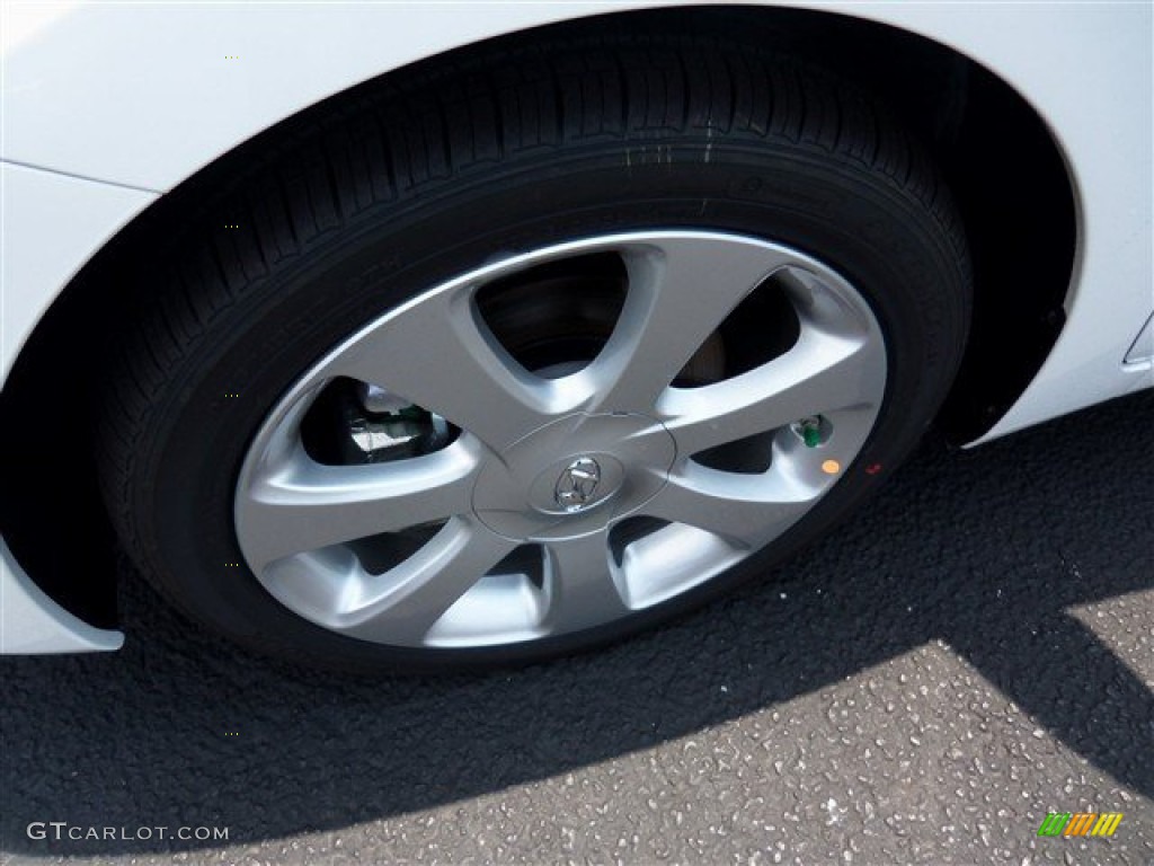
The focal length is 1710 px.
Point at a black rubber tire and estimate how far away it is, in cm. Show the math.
Position in the image: (475, 209)
Endpoints: (107, 403), (904, 140)
Size in the image = √((904 − 107)² + (403 − 140)²) = 839 px
Actual size ≈ 52.5 cm
Depth = focal length × actual size ÷ size in the image = 1710 × 52.5 ÷ 839 = 107.0 cm
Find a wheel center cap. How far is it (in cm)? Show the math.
Position in the image: (573, 475)
Endpoints: (473, 510), (674, 442)
Size in the image = √((674 − 473)² + (510 − 442)²) = 212 px
Actual size ≈ 15.1 cm
Depth = focal length × actual size ÷ size in the image = 1710 × 15.1 ÷ 212 = 121.8 cm
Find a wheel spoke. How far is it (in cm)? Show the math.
Position in the image: (394, 586)
Endpoints: (275, 593), (515, 545)
Size in the image = √((515 − 275)² + (593 − 545)²) = 245 px
Actual size ≈ 18.1 cm
Depth = focal length × actual size ÷ size in the image = 1710 × 18.1 ÷ 245 = 126.3 cm
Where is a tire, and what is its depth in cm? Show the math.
Position in the image: (571, 244)
Endpoints: (107, 479), (952, 209)
Size in the image = √((952 − 107)² + (479 − 209)²) = 887 px
Actual size ≈ 57.9 cm
Depth = focal length × actual size ÷ size in the image = 1710 × 57.9 ÷ 887 = 111.6 cm
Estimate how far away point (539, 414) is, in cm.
116.1
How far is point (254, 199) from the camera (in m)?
1.045
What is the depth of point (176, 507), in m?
1.138
